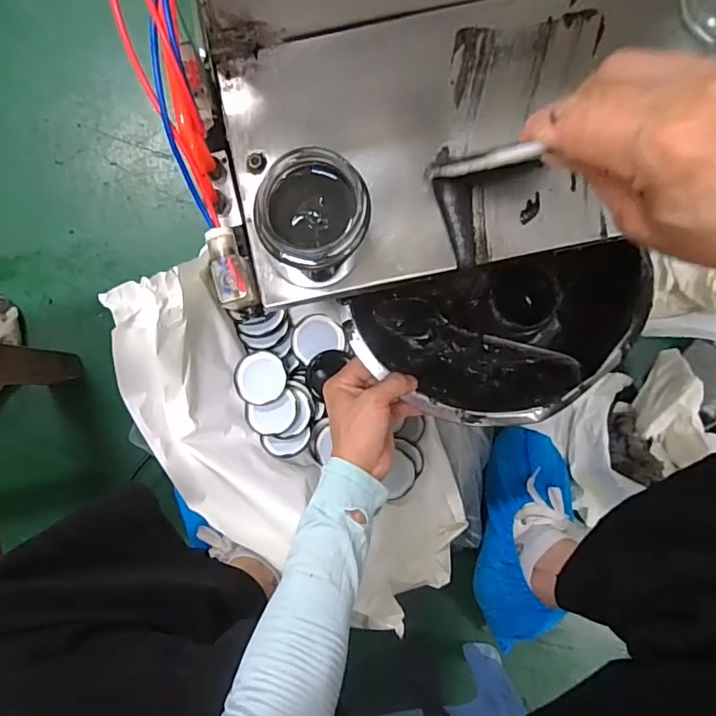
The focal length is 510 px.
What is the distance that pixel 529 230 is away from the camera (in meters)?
0.362

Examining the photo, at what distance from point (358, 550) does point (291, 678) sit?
0.326 feet

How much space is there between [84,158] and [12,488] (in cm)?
43.5

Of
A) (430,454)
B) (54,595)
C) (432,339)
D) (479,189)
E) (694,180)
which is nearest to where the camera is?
(694,180)

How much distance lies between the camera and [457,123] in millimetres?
362

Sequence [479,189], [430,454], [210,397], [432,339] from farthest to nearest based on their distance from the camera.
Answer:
[430,454], [210,397], [432,339], [479,189]

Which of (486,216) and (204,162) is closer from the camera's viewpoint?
(204,162)

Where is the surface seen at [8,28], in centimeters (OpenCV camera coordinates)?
(-43.9, -40.8, 64.1)

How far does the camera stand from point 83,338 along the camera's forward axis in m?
0.640

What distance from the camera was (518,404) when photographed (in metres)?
0.475

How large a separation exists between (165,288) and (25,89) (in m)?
0.395

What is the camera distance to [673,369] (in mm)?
603

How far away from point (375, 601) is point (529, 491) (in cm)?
21.3

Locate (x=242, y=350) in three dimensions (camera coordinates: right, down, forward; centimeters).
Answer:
(-14.3, -0.7, 61.4)

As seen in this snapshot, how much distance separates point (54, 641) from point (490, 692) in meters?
0.482

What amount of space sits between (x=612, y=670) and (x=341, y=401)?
1.018 feet

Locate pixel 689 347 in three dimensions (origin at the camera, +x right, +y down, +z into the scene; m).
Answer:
(0.407, -0.007, 0.678)

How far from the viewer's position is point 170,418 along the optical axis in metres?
0.549

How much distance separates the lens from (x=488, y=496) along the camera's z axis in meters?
0.621

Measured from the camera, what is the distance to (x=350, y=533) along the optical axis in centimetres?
36.4

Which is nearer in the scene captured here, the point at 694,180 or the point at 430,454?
the point at 694,180

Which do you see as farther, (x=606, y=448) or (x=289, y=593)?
(x=606, y=448)

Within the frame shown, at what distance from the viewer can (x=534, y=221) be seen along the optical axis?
0.363 m
